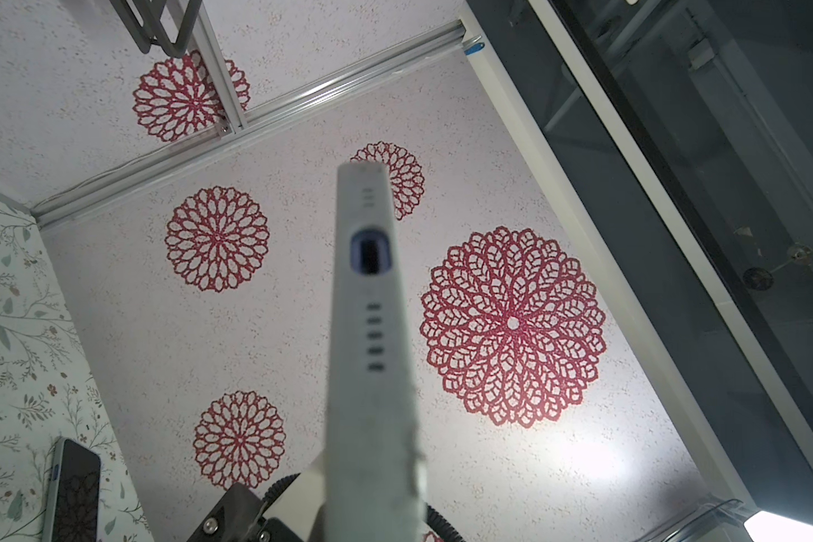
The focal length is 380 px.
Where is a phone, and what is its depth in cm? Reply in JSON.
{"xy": [70, 520], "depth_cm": 45.6}
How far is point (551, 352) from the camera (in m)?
0.76
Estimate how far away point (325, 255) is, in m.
0.76
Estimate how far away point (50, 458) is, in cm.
47.7
